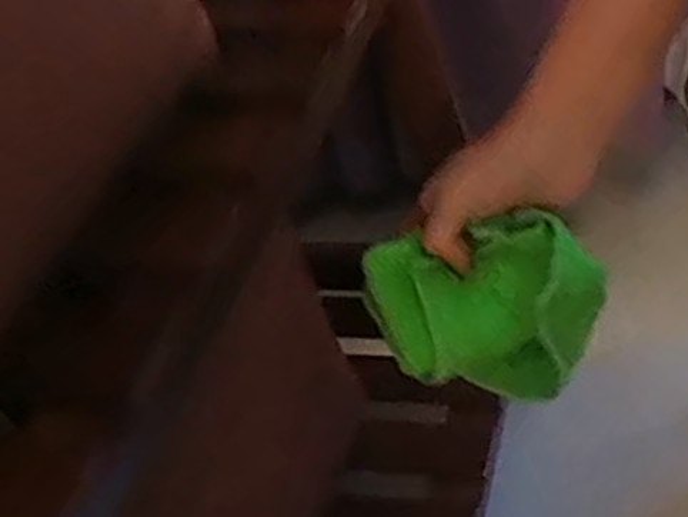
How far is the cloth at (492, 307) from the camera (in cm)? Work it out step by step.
Opposite edges: (363, 300), (606, 300)
Physical size ≈ 13.1 cm
Size in pixels = 606 - 363 = 243 px
Focal length ≈ 930 px
Distance = focal length × physical size / size in pixels = 930 × 13.1 / 243 = 50.1 cm
